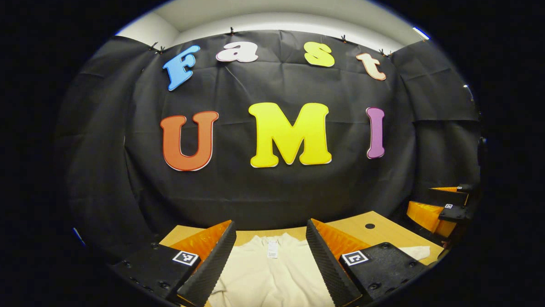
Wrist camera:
the depth at the surface at 333,129 in centimeters? Round it. Just the number.
59

Give the depth of the surface at 365,219 relative to the camera. Report lengths in centimeters. Round it. Just the number.
56

The surface at 218,191: less than 20 centimeters from camera? (Y/N)
N

What's the distance between the surface at 203,108 and the surface at 381,131 in centimeters? Round it. Just the number.
86

What's the camera's distance to the surface at 203,108 in centimeters? Round it. Just the number.
56

